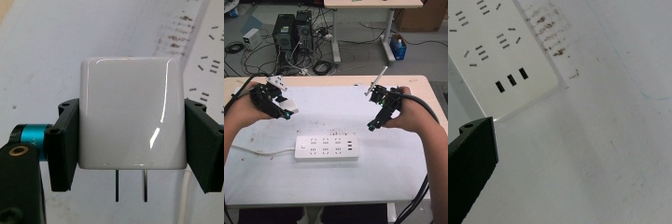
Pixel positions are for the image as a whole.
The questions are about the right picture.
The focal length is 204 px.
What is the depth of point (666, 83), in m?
0.251
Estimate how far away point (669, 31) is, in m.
0.254
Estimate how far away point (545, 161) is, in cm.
23.9
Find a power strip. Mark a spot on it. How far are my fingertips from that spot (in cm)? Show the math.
Where the fingertips would meet: at (585, 123), depth: about 11.2 cm
Power strip: at (488, 51), depth: about 21.1 cm
Forward = object depth - fingertip depth = 21.1 - 11.2 = 9.9 cm
Right of the fingertips: about -9.3 cm
Down from the fingertips: about -6.9 cm
Straight-line distance = sqrt(forward^2 + right^2 + down^2) = sqrt(9.9^2 + (-9.3)^2 + (-6.9)^2) = 15.2 cm
